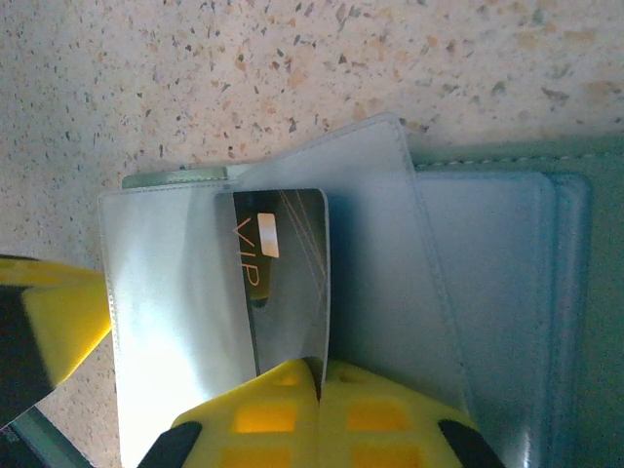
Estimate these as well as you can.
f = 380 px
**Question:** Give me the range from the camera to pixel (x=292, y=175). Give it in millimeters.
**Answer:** Depth: 98 mm.

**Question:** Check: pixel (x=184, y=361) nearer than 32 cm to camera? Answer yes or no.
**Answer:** yes

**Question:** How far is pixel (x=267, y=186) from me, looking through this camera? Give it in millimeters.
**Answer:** It's roughly 104 mm from the lens.

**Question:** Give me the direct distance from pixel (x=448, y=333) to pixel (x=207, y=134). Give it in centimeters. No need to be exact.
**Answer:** It comes to 9 cm.

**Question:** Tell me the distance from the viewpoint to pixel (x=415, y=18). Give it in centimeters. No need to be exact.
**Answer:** Maybe 8 cm.

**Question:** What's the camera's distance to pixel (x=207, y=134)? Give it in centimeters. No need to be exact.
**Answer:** It's 12 cm away.

